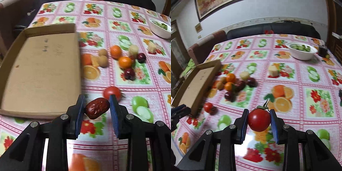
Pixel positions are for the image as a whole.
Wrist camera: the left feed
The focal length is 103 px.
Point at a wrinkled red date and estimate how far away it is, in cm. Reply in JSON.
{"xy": [96, 108], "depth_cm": 10.6}
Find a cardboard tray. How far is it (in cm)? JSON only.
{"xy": [35, 68], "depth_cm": 22.9}
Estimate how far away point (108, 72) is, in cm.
25.0
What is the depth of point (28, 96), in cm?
18.2
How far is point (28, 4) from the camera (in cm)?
106.4
